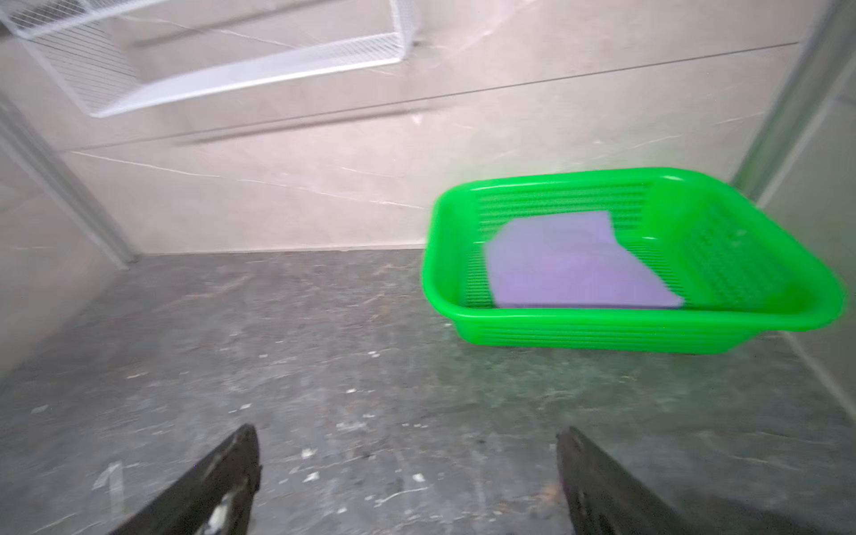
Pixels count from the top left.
The horizontal offset in the image from the tool tip to the green basket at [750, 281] is 366 mm right.
For the fingers to line up with the thin lavender t-shirt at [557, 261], the hand should shift 206 mm right.
The fingertips would draw even with the thin lavender t-shirt after a forward move of 309 mm.
Along the gripper's pointing direction, the green basket lies ahead of the fingertips by 214 mm.
